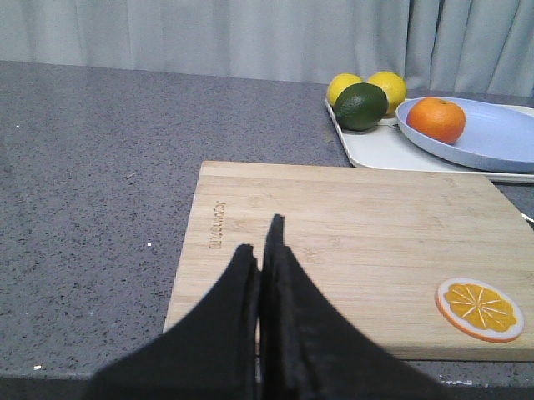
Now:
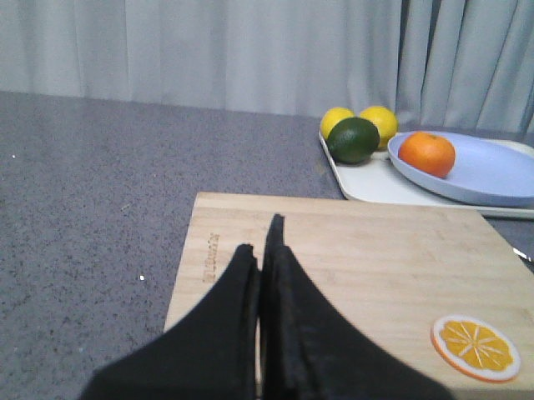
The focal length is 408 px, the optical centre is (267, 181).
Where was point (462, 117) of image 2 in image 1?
[473, 83]
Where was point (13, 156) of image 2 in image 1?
[17, 125]
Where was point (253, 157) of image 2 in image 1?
[258, 125]
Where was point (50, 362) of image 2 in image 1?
[61, 326]
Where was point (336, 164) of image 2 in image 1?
[343, 131]
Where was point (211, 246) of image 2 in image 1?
[217, 213]
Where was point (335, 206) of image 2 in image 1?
[342, 173]
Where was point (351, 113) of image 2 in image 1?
[359, 79]
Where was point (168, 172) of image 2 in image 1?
[172, 140]
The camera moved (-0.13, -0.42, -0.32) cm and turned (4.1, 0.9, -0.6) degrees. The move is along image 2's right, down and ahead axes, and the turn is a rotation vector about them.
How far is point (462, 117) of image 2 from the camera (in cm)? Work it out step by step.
In image 1: (473, 83)
Lens distortion: small
With the camera's turn undone = (473, 83) rotated by (-4.1, -0.9, 0.6) degrees = (463, 116)
Parallax in x = 463 - 462 = 1 px, too small to triangulate
Estimated depth ≈ 84.4 cm
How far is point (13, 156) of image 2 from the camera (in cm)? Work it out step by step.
In image 1: (17, 125)
Lens distortion: small
With the camera's turn undone = (17, 125) rotated by (-4.1, -0.9, 0.6) degrees = (10, 151)
Parallax in y = 151 - 156 = -5 px, too small to triangulate
Estimated depth ≈ 54.7 cm
